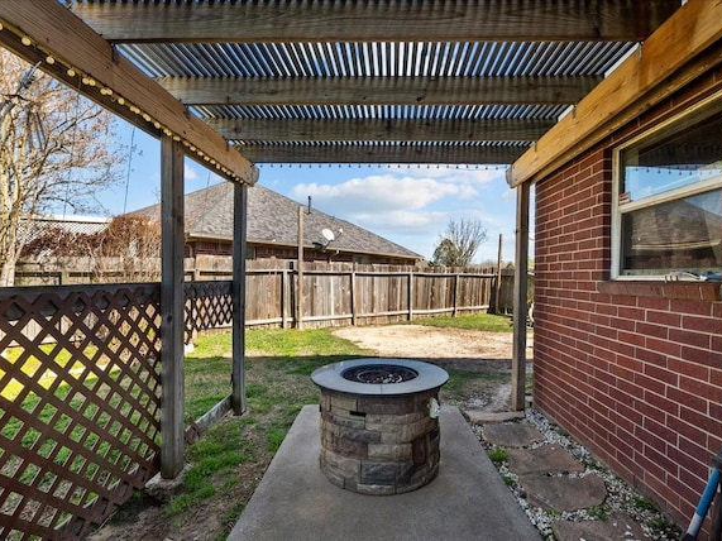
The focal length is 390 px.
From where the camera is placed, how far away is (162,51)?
2705 millimetres

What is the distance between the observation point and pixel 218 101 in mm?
3089

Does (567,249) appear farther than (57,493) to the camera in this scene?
Yes

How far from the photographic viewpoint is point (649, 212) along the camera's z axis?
2754 millimetres

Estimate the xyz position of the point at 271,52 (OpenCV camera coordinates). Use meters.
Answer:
(-0.61, -1.50, 2.74)

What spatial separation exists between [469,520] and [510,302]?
11960mm

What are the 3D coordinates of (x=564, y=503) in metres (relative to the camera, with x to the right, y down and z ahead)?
(1.31, 1.50, 2.49)

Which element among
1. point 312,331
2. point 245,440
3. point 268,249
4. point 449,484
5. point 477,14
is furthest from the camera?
point 268,249

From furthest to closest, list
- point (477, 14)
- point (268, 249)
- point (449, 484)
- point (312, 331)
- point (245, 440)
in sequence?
point (268, 249)
point (312, 331)
point (245, 440)
point (449, 484)
point (477, 14)

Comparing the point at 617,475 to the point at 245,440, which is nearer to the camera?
the point at 617,475

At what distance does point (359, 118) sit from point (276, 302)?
21.5 ft

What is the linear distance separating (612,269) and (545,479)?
169cm

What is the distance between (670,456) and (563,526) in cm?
79

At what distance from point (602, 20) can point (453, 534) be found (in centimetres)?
294

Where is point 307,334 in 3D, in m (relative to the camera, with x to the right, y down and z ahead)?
(-1.20, 1.46, 9.08)

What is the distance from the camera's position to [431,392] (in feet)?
8.67

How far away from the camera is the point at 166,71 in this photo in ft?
9.79

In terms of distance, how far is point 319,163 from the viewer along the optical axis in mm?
4592

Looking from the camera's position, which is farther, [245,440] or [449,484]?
[245,440]

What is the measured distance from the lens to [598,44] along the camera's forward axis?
2.56 meters

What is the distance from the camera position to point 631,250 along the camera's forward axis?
2953 mm

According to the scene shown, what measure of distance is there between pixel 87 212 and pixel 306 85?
7105 millimetres

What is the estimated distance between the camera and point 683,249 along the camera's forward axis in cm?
243
